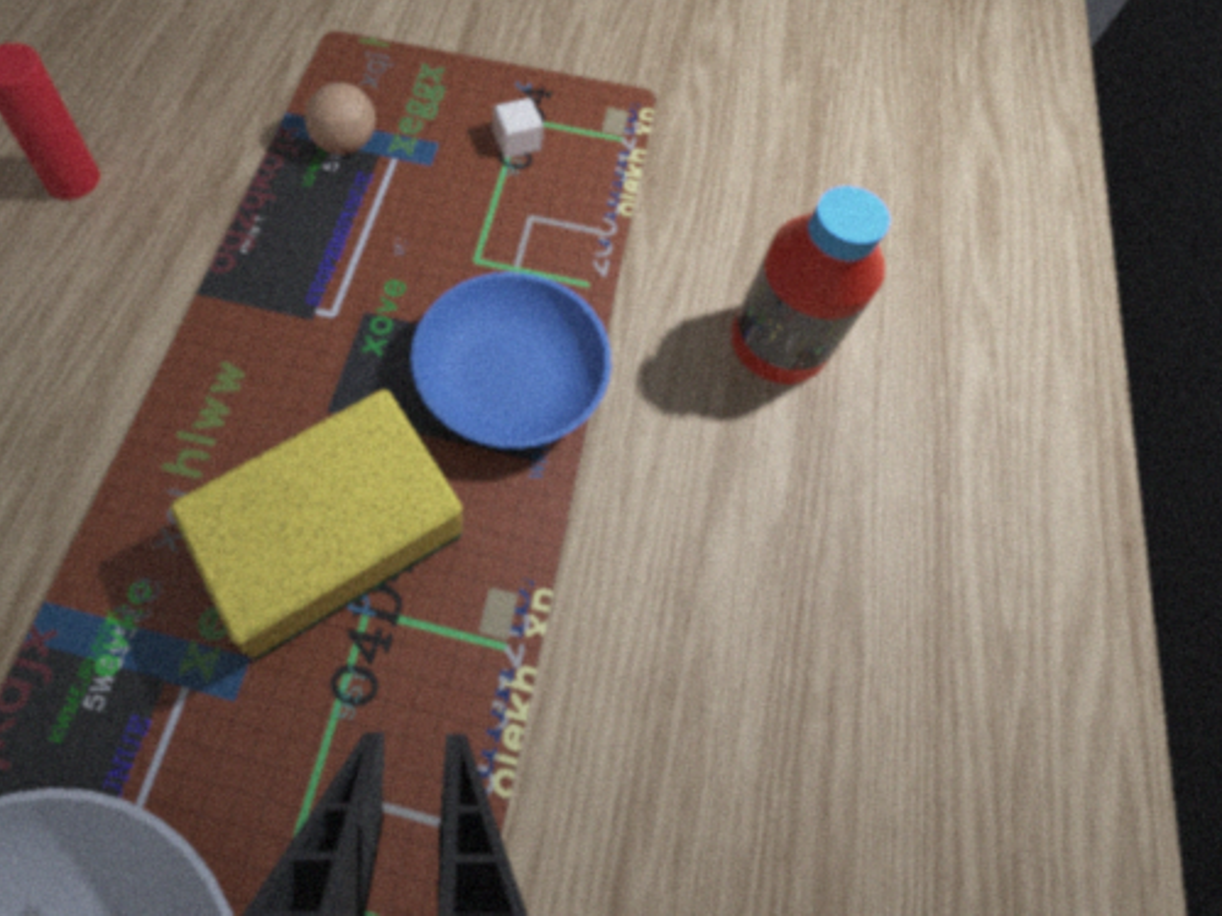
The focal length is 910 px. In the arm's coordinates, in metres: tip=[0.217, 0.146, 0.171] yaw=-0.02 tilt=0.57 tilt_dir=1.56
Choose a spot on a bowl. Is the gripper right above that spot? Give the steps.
Bowl: pixel (510, 358)
Going straight down, the gripper lands at: (445, 829)
Error right in the picture ≈ 0.025 m
Error up in the picture ≈ 0.211 m
Picture right, in the arm's axes = (cos(yaw), sin(yaw)) = (cos(-0.02), sin(-0.02)) = (1.000, -0.020)
Picture up, in the arm's axes = (-sin(yaw), cos(yaw)) = (0.020, 1.000)
Move = error right * picture right + error up * picture up = 0.025 * (1.000, -0.020) + 0.211 * (0.020, 1.000) = (0.029, 0.210) m
Target = tip + move = (0.217, 0.146) + (0.029, 0.210) = (0.246, 0.356) m
Distance to move = sqrt(0.029^2 + 0.210^2) = 0.212 m
Lined up (within 0.02 m)? 0.212 >= 0.02, so no
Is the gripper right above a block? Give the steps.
Block: pixel (517, 128)
Going straight down, the gripper lands at: (445, 829)
Error right in the picture ≈ 0.028 m
Error up in the picture ≈ 0.350 m
Picture right, in the arm's axes = (cos(yaw), sin(yaw)) = (cos(-0.02), sin(-0.02)) = (1.000, -0.020)
Picture up, in the arm's axes = (-sin(yaw), cos(yaw)) = (0.020, 1.000)
Move = error right * picture right + error up * picture up = 0.028 * (1.000, -0.020) + 0.350 * (0.020, 1.000) = (0.035, 0.349) m
Target = tip + move = (0.217, 0.146) + (0.035, 0.349) = (0.252, 0.495) m
Distance to move = sqrt(0.035^2 + 0.349^2) = 0.351 m
Lined up (within 0.02 m)? 0.351 >= 0.02, so no
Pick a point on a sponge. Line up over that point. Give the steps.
Sponge: pixel (317, 522)
Going straight down, the gripper lands at: (445, 829)
Error right in the picture ≈ -0.057 m
Error up in the picture ≈ 0.111 m
Picture right, in the arm's axes = (cos(yaw), sin(yaw)) = (cos(-0.02), sin(-0.02)) = (1.000, -0.020)
Picture up, in the arm's axes = (-sin(yaw), cos(yaw)) = (0.020, 1.000)
Move = error right * picture right + error up * picture up = -0.057 * (1.000, -0.020) + 0.111 * (0.020, 1.000) = (-0.055, 0.112) m
Target = tip + move = (0.217, 0.146) + (-0.055, 0.112) = (0.162, 0.258) m
Distance to move = sqrt((-0.055)^2 + 0.112^2) = 0.125 m
Lined up to begin with (within 0.02 m)? 0.125 >= 0.02, so no
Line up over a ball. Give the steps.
Ball: pixel (339, 118)
Going straight down, the gripper lands at: (445, 829)
Error right in the picture ≈ -0.072 m
Error up in the picture ≈ 0.344 m
Picture right, in the arm's axes = (cos(yaw), sin(yaw)) = (cos(-0.02), sin(-0.02)) = (1.000, -0.020)
Picture up, in the arm's axes = (-sin(yaw), cos(yaw)) = (0.020, 1.000)
Move = error right * picture right + error up * picture up = -0.072 * (1.000, -0.020) + 0.344 * (0.020, 1.000) = (-0.065, 0.345) m
Target = tip + move = (0.217, 0.146) + (-0.065, 0.345) = (0.152, 0.491) m
Distance to move = sqrt((-0.065)^2 + 0.345^2) = 0.351 m
Lined up to begin with (within 0.02 m)? 0.351 >= 0.02, so no
